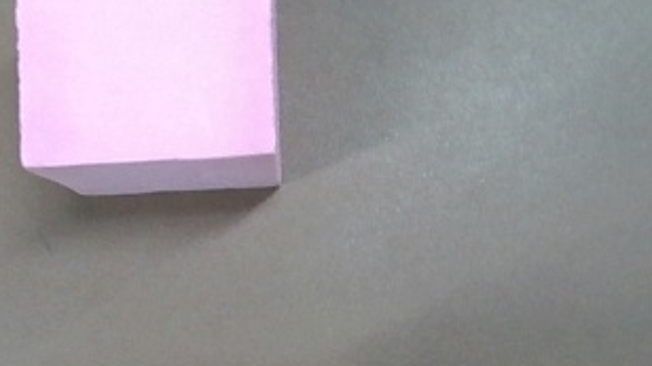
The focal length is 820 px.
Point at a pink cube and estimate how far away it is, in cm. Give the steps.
Location: (147, 47)
Edge pixels: (17, 62), (275, 51)
Size in the image = sqrt((275 - 17)**2 + (62 - 51)**2) = 258 px
Actual size ~ 6.3 cm
Distance = focal length * actual size / size in the image = 820 * 6.3 / 258 = 20.0 cm
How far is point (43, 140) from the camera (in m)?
0.200
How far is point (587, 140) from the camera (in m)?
0.259
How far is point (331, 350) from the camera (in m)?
0.259
